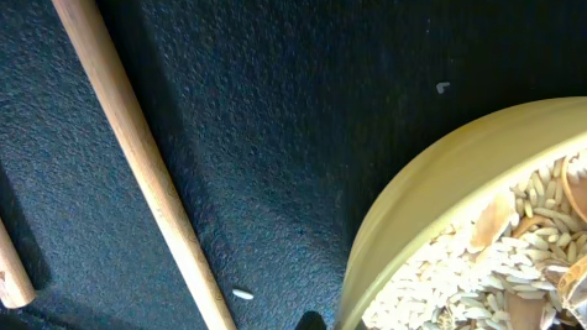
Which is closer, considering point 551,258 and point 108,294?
point 551,258

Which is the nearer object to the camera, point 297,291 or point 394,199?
point 394,199

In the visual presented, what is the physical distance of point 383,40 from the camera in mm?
90

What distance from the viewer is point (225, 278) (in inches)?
4.81

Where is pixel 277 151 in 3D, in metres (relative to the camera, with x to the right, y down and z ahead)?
(-0.004, -0.003, 0.104)

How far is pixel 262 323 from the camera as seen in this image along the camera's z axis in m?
0.129

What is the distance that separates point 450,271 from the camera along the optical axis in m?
0.095

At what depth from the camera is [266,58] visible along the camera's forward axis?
94mm

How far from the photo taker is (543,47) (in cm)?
8.7

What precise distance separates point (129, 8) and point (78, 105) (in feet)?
0.092

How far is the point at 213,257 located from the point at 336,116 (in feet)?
0.184

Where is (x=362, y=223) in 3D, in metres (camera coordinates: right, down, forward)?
(0.019, 0.016, 0.106)

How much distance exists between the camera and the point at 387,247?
7.7 centimetres

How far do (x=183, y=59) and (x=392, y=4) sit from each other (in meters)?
0.049

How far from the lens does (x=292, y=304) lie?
0.124 m

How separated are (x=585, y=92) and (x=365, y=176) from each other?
0.056m

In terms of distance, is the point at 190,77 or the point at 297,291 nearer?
the point at 190,77

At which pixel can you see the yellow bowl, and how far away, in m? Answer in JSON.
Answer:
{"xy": [431, 200], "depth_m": 0.076}
